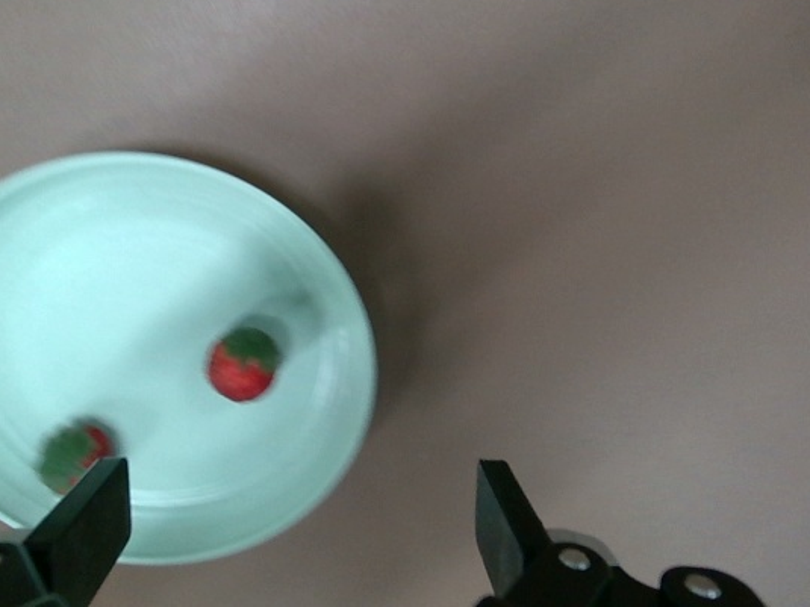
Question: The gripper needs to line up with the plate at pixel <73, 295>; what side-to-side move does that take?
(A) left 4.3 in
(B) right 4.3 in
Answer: A

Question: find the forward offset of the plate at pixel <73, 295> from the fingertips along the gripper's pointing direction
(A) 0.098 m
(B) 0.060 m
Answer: A

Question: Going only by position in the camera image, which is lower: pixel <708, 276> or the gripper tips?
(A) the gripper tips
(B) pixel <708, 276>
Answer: A

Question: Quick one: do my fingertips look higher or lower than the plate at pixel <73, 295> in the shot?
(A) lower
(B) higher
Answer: A

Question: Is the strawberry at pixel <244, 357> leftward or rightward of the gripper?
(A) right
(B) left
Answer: B

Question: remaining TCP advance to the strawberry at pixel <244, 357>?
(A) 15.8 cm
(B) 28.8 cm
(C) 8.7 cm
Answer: C

